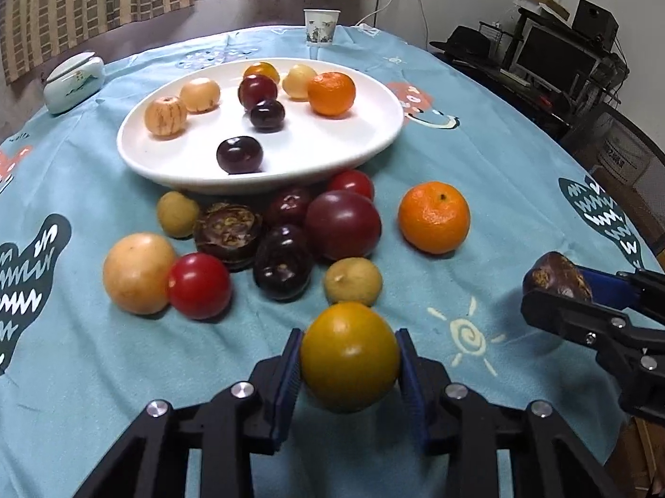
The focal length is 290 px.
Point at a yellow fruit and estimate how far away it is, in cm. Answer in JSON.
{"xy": [349, 348], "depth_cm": 9.5}
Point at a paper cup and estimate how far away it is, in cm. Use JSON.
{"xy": [320, 21], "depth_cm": 42.2}
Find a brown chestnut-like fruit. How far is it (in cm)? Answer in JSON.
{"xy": [552, 273], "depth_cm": 11.4}
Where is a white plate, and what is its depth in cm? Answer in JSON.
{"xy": [313, 147], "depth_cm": 22.1}
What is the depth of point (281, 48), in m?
0.430
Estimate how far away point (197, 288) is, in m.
0.116
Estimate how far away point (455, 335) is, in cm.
14.4
